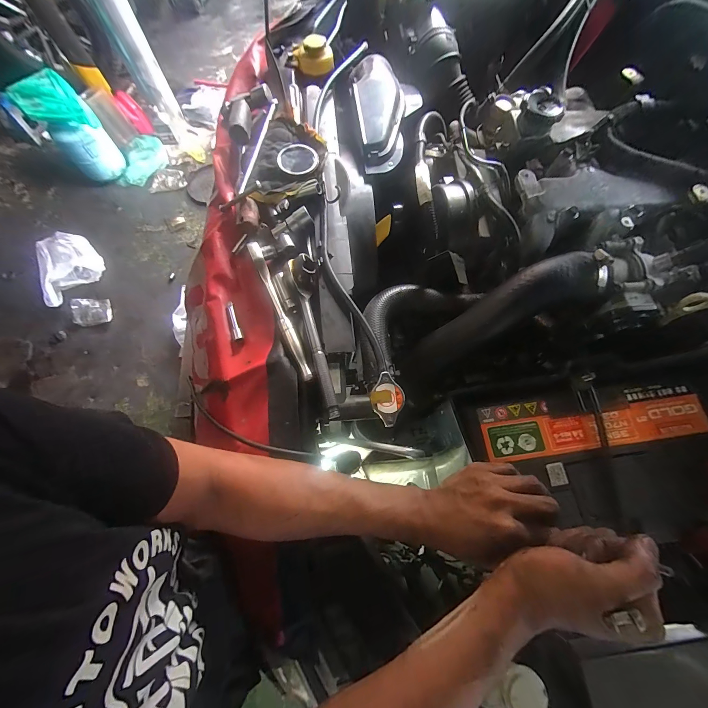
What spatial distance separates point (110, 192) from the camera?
1.688 metres

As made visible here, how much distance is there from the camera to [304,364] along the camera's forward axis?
1.412 feet

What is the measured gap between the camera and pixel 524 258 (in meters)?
0.483

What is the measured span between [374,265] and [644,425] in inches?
16.79

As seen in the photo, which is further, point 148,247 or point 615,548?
point 148,247

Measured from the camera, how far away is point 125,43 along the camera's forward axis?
131.5cm

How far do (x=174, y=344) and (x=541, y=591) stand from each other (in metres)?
1.607

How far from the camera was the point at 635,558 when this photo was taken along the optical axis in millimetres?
213

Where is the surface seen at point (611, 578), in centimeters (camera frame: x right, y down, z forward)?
(17.1, 14.9, 20.5)

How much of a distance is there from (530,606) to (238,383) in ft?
1.333

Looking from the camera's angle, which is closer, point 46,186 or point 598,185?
point 598,185

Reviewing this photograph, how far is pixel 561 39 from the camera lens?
0.550 m

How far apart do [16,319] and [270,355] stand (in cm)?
175.2

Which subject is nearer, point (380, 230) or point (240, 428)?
point (240, 428)

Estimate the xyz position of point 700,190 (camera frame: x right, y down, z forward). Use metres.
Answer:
(0.475, -0.224, 0.423)

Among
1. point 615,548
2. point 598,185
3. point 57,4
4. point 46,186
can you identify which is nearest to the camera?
point 615,548

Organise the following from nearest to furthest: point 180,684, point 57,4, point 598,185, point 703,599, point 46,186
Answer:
point 180,684, point 703,599, point 598,185, point 57,4, point 46,186

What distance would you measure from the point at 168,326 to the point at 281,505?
1.442 metres

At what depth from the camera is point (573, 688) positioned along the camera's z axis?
0.320 meters

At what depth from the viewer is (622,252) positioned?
41.8 centimetres

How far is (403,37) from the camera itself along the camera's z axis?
0.656 metres

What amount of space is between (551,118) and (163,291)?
1.652 metres

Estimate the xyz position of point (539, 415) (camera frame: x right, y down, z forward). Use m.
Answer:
(0.227, 0.074, 0.377)
